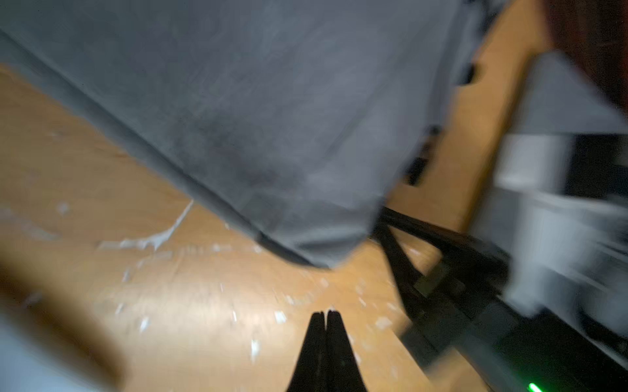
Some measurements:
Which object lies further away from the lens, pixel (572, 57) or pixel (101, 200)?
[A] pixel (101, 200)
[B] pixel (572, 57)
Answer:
B
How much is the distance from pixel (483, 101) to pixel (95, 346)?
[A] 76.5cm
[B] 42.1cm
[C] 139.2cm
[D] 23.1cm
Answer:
B
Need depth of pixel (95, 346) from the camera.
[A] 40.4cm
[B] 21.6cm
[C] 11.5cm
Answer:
C
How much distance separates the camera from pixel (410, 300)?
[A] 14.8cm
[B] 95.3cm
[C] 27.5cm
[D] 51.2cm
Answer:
A
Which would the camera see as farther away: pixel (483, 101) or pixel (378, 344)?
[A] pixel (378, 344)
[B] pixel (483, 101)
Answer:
B
